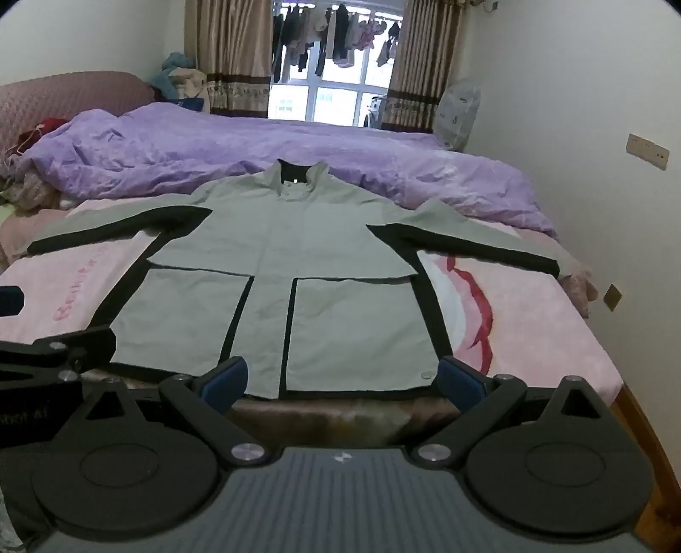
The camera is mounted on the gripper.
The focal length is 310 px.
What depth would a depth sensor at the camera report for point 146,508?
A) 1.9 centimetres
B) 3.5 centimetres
B
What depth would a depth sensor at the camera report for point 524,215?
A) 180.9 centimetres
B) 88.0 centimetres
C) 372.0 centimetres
B
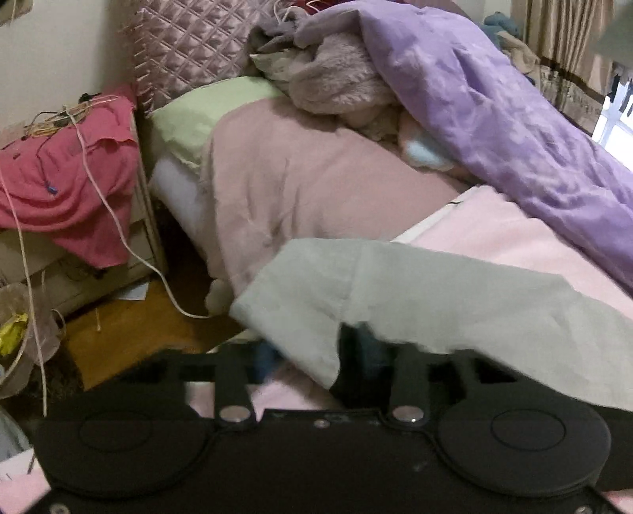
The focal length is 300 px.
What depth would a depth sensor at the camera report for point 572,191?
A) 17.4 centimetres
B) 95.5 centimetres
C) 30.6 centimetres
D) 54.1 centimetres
C
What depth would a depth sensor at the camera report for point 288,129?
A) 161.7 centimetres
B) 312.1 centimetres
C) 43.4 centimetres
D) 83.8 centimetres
C
